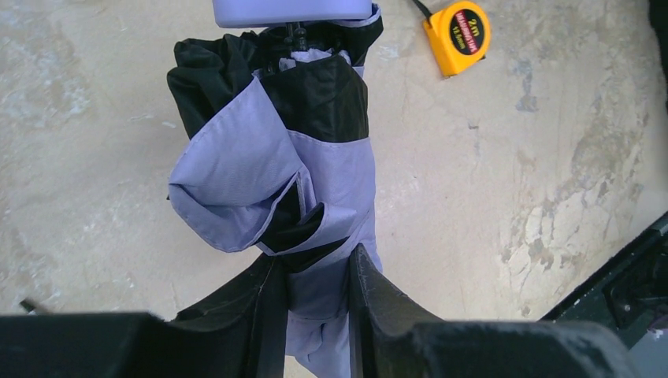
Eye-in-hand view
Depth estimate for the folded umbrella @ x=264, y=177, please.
10.4 cm
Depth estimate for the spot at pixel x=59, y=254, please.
23.3 cm
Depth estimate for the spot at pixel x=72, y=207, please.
23.3 cm
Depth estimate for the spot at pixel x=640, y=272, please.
44.7 cm
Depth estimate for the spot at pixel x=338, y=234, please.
11.9 cm
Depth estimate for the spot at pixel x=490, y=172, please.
35.8 cm
